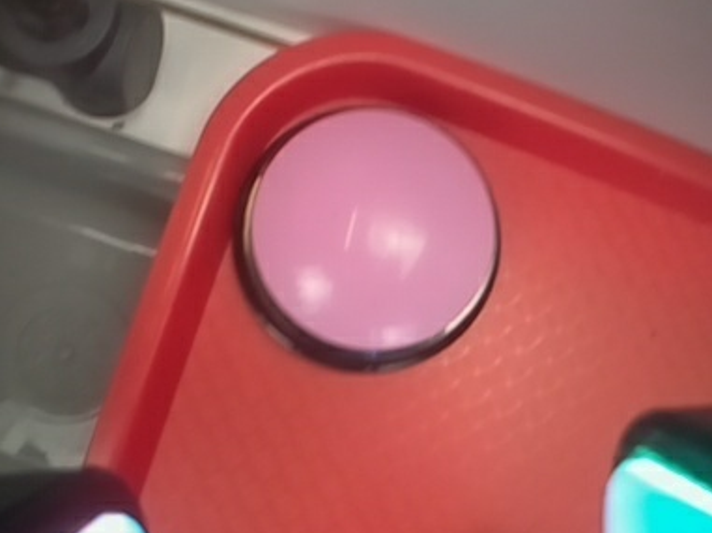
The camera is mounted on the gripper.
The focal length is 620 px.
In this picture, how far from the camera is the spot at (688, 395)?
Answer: 20.7 centimeters
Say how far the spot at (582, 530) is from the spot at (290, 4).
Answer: 20.2 centimeters
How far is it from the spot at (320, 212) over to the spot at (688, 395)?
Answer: 14.5 centimeters
